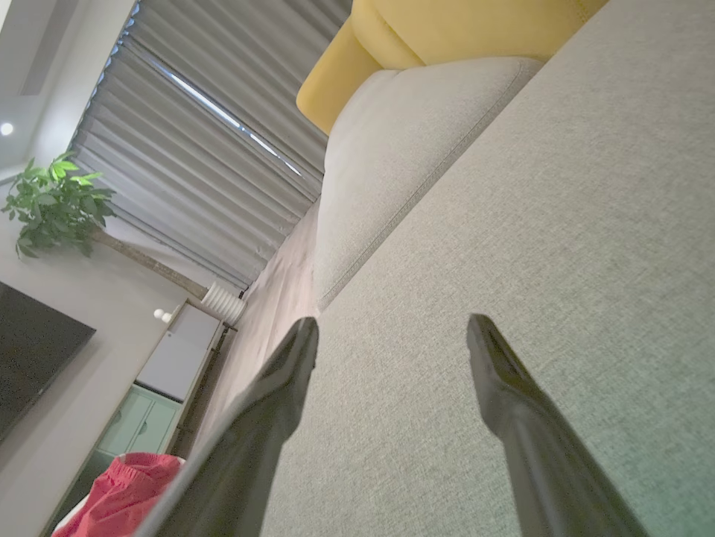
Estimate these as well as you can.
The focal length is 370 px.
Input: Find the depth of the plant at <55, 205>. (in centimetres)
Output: 288.7 centimetres.
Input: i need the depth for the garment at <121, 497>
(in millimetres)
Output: 410 millimetres.
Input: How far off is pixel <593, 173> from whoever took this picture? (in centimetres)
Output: 20.7 centimetres.
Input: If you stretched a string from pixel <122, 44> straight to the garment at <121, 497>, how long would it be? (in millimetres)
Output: 3931 millimetres.
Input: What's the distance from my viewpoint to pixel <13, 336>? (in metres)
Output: 2.293 metres.
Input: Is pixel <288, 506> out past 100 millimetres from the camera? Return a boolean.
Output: True
